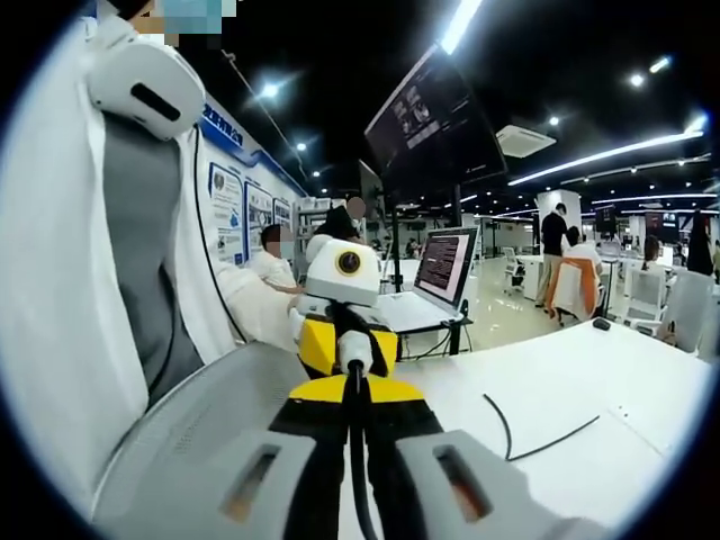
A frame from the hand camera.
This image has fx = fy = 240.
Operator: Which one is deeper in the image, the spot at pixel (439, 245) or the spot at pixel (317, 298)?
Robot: The spot at pixel (439, 245).
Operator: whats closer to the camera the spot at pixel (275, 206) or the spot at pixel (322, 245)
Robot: The spot at pixel (322, 245).
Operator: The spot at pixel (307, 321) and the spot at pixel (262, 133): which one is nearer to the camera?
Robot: The spot at pixel (307, 321).
